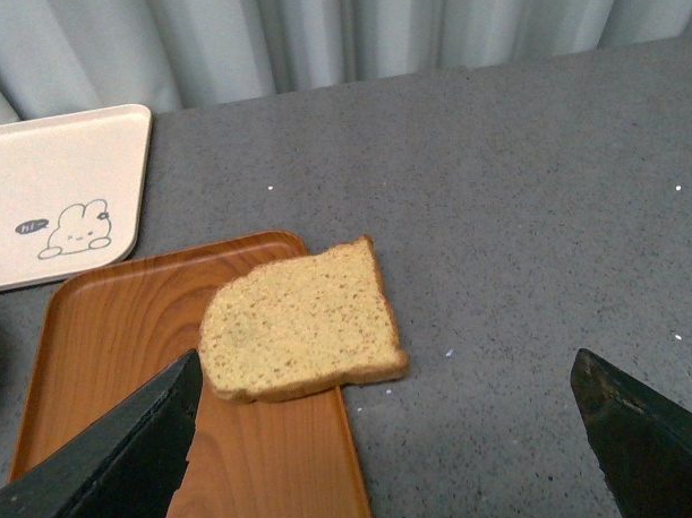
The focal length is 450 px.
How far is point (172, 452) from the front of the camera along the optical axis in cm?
8.5

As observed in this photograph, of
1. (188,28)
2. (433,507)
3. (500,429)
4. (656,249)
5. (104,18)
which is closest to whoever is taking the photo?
(433,507)

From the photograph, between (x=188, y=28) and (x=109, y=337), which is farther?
(x=188, y=28)

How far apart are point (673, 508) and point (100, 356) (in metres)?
0.367

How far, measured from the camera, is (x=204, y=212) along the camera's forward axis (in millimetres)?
448

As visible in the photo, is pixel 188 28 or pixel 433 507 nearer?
pixel 433 507

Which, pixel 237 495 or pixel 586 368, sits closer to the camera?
pixel 586 368

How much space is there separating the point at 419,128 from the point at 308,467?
15.03 inches

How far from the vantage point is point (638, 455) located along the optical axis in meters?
0.080

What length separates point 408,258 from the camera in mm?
393

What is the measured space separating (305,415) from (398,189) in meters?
0.241

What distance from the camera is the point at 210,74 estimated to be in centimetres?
56.0

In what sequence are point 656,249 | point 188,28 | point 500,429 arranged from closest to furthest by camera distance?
point 500,429 < point 656,249 < point 188,28

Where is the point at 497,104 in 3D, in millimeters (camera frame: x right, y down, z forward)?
(182, -185, 541)

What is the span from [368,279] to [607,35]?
22.18 inches

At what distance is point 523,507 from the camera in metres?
0.264

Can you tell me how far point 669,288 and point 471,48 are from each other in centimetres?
41.0

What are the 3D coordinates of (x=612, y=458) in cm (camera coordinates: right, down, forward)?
(5.2, 3.9, 8.7)

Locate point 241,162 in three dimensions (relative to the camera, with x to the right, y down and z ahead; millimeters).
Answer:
(-115, -107, 497)

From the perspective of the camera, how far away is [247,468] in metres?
0.287

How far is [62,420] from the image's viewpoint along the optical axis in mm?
313

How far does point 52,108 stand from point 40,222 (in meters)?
0.187

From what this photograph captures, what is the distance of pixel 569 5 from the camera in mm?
586
